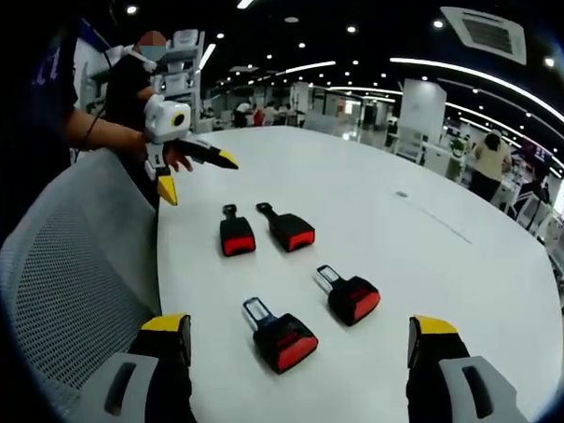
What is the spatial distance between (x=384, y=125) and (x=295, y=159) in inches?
226.47

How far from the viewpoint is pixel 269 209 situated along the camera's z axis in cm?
38.9

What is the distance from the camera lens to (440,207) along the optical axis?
46.8 centimetres

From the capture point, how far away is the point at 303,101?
5607 mm

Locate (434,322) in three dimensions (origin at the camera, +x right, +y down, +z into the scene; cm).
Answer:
(8.1, 5.9, 6.9)

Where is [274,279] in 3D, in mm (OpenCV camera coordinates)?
(-10, 90, 252)

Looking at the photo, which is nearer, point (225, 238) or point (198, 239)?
point (225, 238)

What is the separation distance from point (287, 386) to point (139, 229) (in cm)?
35.9

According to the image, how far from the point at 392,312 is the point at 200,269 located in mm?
267

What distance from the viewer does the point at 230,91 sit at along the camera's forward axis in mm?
5487

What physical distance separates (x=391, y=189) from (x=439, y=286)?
0.379 meters

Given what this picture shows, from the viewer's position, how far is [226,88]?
5469 mm

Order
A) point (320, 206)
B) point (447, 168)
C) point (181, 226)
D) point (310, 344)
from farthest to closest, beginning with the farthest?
point (447, 168) → point (320, 206) → point (181, 226) → point (310, 344)

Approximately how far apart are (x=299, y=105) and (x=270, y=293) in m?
6.375

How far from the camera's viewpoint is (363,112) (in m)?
5.227

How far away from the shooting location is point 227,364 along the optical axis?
148mm

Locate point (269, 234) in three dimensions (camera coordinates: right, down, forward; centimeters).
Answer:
(-2.1, 3.9, 33.5)

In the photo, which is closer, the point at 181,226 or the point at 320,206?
the point at 181,226

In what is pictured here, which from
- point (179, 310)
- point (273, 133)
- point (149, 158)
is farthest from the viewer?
point (273, 133)

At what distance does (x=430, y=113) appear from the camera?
11.825ft

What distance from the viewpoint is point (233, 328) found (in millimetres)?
186

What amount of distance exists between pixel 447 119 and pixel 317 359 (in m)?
5.721

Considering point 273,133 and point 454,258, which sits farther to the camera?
point 273,133
